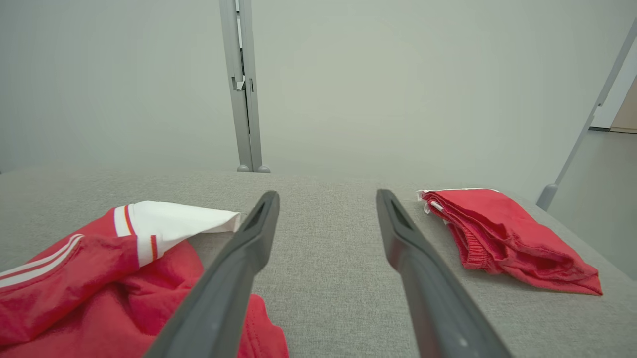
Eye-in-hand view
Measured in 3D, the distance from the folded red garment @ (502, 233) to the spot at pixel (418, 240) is 21.7cm.
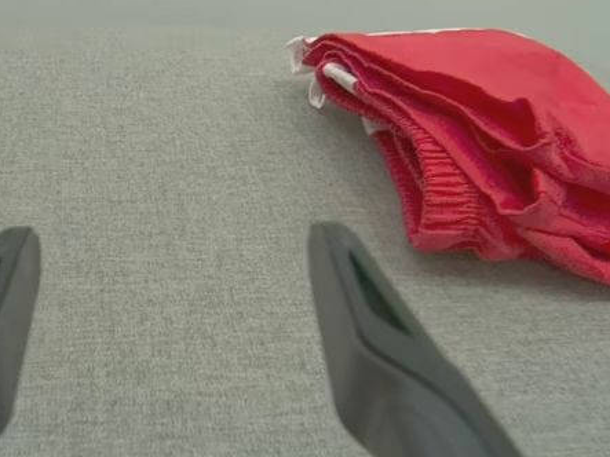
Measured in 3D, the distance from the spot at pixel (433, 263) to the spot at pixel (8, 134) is 17.6cm.
